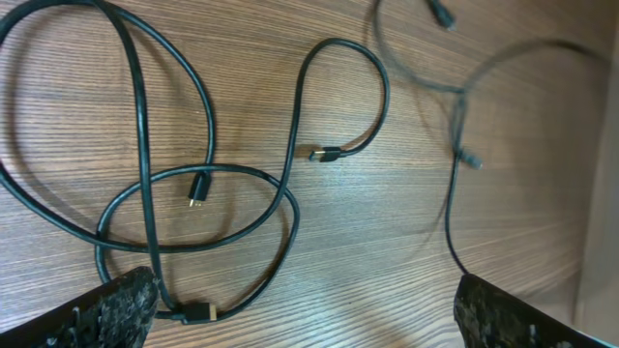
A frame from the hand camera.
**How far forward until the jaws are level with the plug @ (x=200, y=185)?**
about 143 millimeters

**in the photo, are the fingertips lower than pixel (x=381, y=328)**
no

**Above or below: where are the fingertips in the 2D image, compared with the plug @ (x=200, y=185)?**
below

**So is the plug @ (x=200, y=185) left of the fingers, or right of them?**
left

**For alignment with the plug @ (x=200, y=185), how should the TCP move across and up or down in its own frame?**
84 millimeters left, then 42 millimeters down

